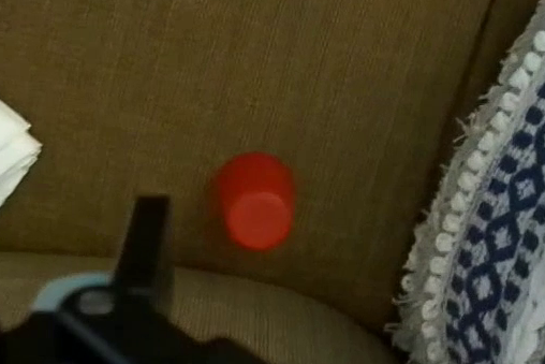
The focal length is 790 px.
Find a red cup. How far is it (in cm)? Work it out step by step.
Position in the image: (256, 195)
Opposite edges: (221, 208), (296, 193)
Size in pixels = √((296 - 221)² + (208 - 193)²) = 76 px
Actual size ≈ 6.6 cm
Depth = focal length · actual size / size in pixels = 790 · 6.6 / 76 = 68.6 cm
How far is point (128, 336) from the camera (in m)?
0.11
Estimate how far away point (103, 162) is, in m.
0.75
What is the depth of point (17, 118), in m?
0.71
